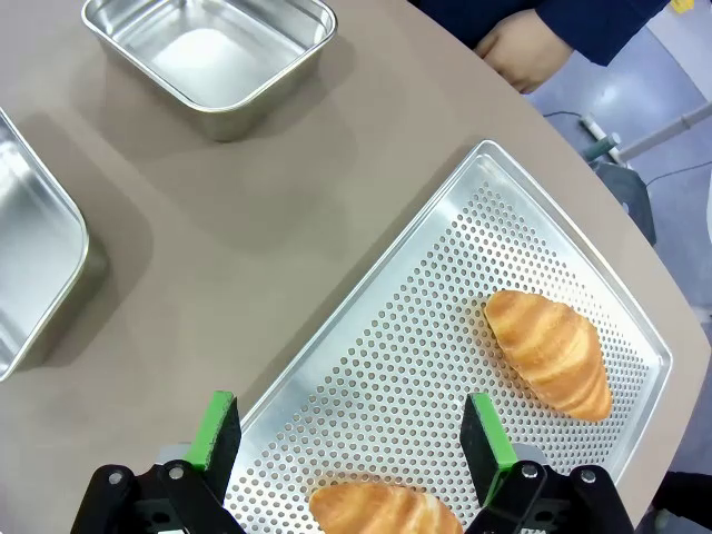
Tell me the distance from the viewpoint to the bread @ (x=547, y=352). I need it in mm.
250 mm
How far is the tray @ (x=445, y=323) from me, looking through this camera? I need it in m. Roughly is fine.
0.28 m
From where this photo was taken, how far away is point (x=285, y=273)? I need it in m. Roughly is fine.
0.26 m
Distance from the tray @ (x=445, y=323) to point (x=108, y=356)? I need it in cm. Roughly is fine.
24 cm
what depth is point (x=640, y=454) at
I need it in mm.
307 mm
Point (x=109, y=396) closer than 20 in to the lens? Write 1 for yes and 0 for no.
1
